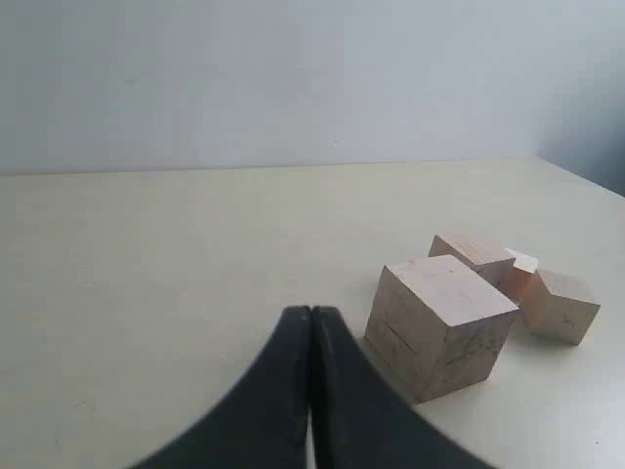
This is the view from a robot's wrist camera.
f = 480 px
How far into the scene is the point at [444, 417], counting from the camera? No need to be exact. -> Roughly 370mm from the viewpoint.
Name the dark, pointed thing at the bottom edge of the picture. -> the gripper
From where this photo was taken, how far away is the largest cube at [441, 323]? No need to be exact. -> Roughly 350mm from the viewpoint.
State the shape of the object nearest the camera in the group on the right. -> a box-like block
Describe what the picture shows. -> A dark gripper points across a plain, pale surface toward a small cluster of pinkish-beige blocks on the right.
